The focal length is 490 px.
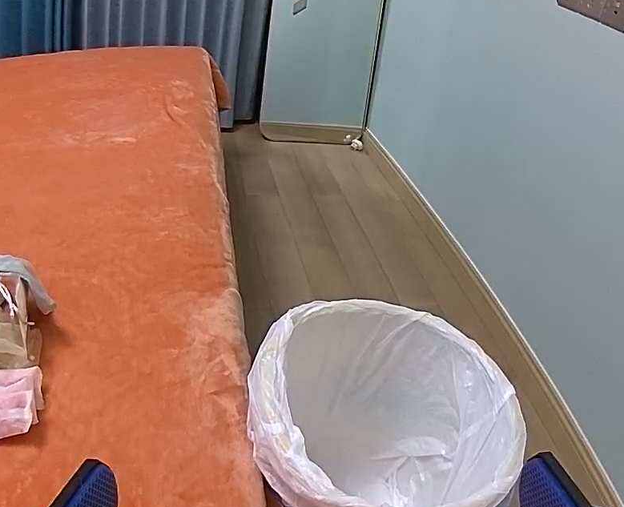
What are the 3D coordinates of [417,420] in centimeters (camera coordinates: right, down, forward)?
(12.5, 19.3, 55.2)

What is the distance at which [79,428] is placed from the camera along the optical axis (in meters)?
0.366

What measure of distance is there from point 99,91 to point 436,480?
106.7 cm

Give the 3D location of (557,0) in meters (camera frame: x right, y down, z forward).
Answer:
(0.605, -0.666, 1.037)

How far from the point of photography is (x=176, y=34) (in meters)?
1.910

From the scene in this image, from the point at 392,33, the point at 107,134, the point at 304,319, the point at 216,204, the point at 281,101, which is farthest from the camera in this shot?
the point at 281,101

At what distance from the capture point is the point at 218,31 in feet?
6.318

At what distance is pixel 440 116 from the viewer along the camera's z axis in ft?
5.398

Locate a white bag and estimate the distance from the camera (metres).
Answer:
[387, 428], 0.578 metres

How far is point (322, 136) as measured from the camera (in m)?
2.259

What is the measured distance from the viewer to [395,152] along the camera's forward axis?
6.542ft

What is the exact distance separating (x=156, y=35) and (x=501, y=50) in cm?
136.3

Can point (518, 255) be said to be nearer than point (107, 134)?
No

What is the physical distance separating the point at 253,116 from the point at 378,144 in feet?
1.894

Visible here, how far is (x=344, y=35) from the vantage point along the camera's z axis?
81.88 inches

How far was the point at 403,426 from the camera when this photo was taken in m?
0.567

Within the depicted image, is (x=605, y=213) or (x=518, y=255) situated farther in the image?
(x=518, y=255)

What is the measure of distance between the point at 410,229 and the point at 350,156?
0.592m
